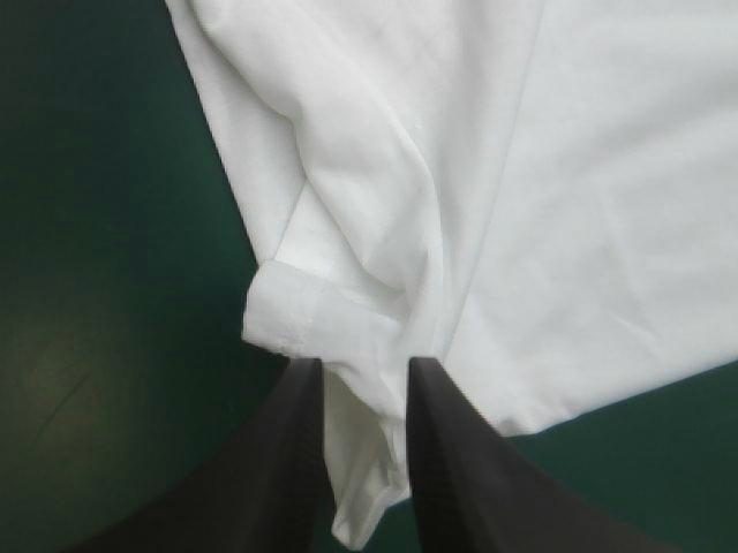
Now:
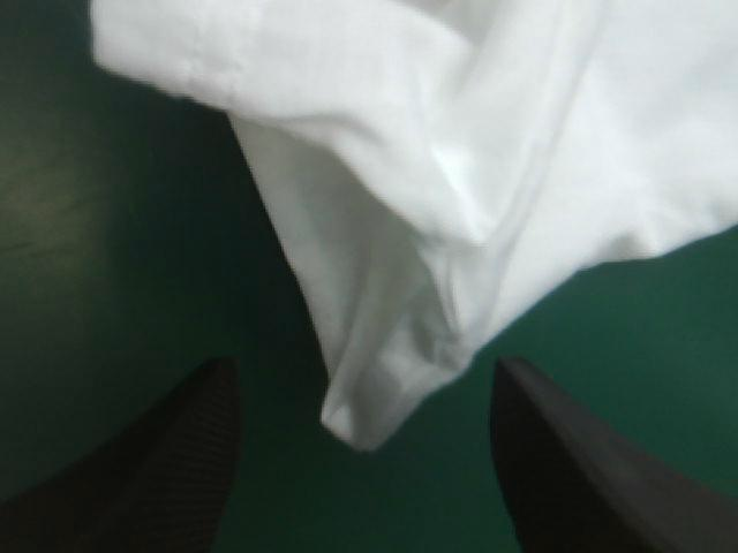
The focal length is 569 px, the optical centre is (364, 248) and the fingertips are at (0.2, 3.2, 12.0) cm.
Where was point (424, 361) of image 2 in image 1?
[385, 484]
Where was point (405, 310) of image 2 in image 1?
[376, 458]
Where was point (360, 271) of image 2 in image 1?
[356, 442]
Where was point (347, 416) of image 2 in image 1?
[347, 527]
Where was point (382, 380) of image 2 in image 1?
[364, 499]
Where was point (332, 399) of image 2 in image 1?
[338, 518]
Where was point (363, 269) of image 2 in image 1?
[358, 440]
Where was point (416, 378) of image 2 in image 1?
[381, 495]
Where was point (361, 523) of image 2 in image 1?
out of view
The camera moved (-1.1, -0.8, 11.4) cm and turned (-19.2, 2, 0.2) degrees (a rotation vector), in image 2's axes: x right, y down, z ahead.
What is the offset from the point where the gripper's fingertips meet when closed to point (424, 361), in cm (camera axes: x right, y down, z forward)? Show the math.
Same point in image 1: (385, 484)
Lens distortion: small
Corrected for the turn = (385, 484) rotated by (19.2, -2, -0.2) degrees = (365, 281)
Parallax in y = 281 - 361 = -80 px
Pixels from centre = 281 - 248 = 33 px
Depth = (focal length * move down - pixels from centre * move ahead) / parallax = (569 * (-0.8) - 33 * 11.4) / (-80) = (-455.2 - 376.2) / (-80) = -831.4 / (-80) = 10.4 cm
Right of the camera = (x - centre x) * depth / focal length = (424 - 364) * 10.4 / 569 = 1.1 cm
Down from the camera = (y - centre y) * depth / focal length = (361 - 248) * 10.4 / 569 = 2.1 cm
Offset = (right, down, depth) - fingertips = (1.1, 2.1, 10.4) - (0.2, 3.2, 12.0) = (0.9, -1.1, -1.6) cm
Between the fingers? maybe
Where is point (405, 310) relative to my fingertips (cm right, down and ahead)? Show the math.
Same point in image 1: (376, 458)
Lens distortion: small
Corrected for the turn = (376, 458) rotated by (19.2, -2, -0.2) degrees = (356, 258)
Parallax in y = 258 - 310 = -52 px
Pixels from centre = 258 - 248 = 10 px
Depth = (focal length * move down - pixels from centre * move ahead) / parallax = (569 * (-0.8) - 10 * 11.4) / (-52) = (-455.2 - 114) / (-52) = -569.2 / (-52) = 10.9 cm
Right of the camera = (x - centre x) * depth / focal length = (405 - 364) * 10.9 / 569 = 0.8 cm
Down from the camera = (y - centre y) * depth / focal length = (310 - 248) * 10.9 / 569 = 1.2 cm
Offset = (right, down, depth) - fingertips = (0.8, 1.2, 10.9) - (0.2, 3.2, 12.0) = (0.6, -2.0, -1.1) cm
Between the fingers? no
